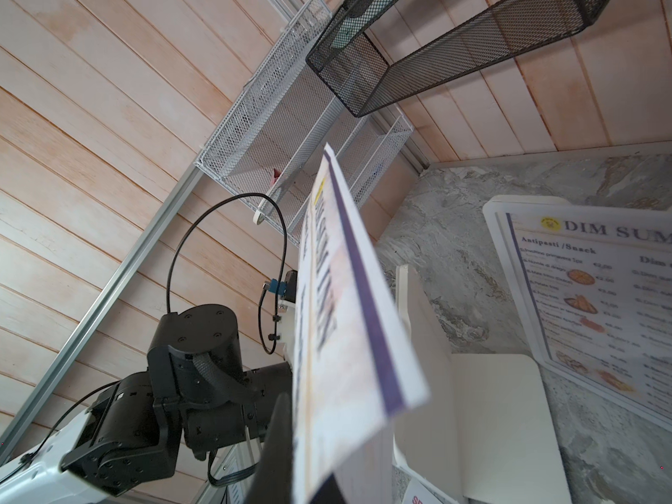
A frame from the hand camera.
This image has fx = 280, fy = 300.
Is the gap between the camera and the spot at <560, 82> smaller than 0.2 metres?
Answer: No
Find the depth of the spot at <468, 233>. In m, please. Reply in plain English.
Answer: About 0.548 metres.
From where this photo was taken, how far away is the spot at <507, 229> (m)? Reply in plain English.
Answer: Depth: 0.280 metres.
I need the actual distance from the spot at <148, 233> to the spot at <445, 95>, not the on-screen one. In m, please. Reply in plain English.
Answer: About 0.638 metres, straight-line.
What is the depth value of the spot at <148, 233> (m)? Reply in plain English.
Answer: The depth is 0.502 metres.
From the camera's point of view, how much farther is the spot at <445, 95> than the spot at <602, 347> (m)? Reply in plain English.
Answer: About 0.300 metres further away.
